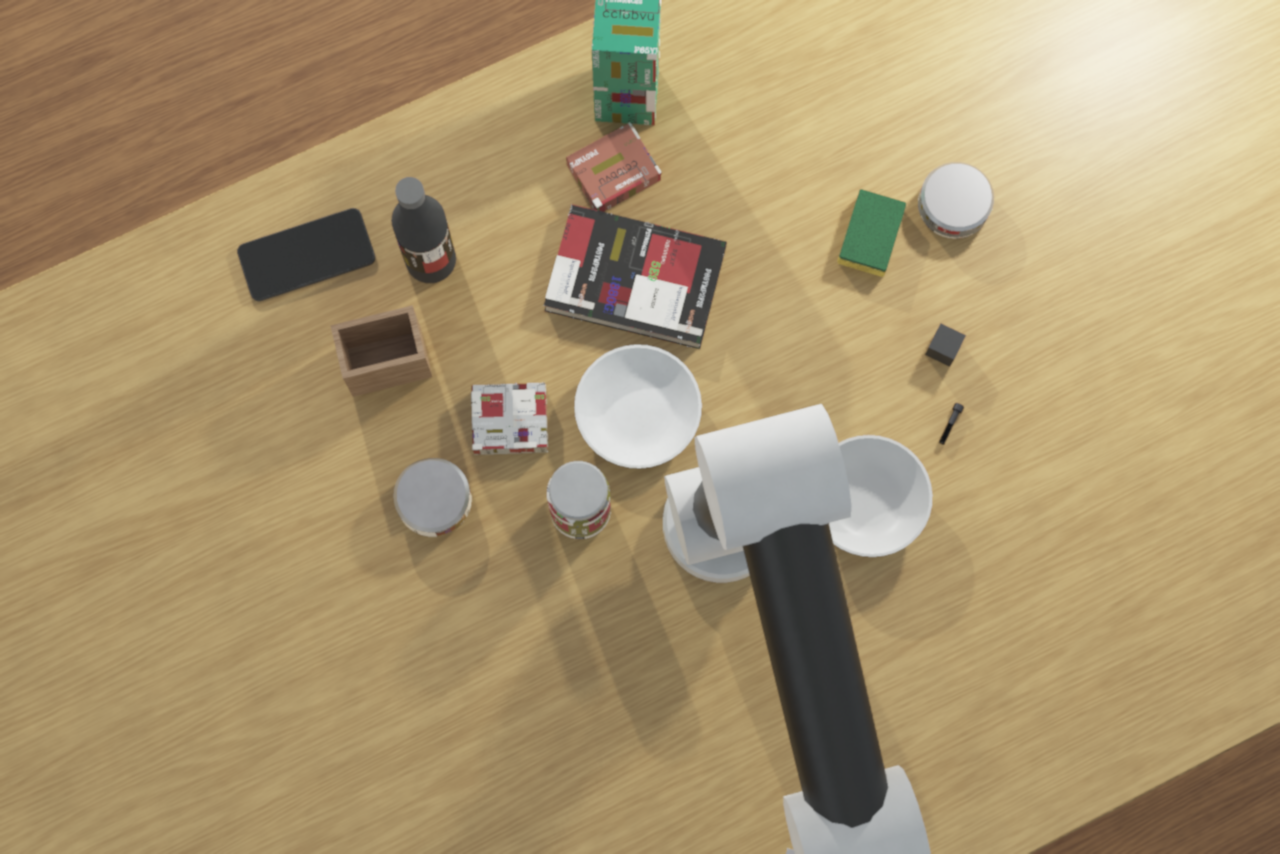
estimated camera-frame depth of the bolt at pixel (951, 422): 2.31 m
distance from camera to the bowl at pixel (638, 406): 2.31 m
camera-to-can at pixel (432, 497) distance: 2.26 m
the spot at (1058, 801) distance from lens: 2.22 m
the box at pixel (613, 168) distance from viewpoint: 2.36 m
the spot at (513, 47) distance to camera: 3.40 m
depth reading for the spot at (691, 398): 2.30 m
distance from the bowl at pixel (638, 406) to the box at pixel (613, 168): 0.28 m
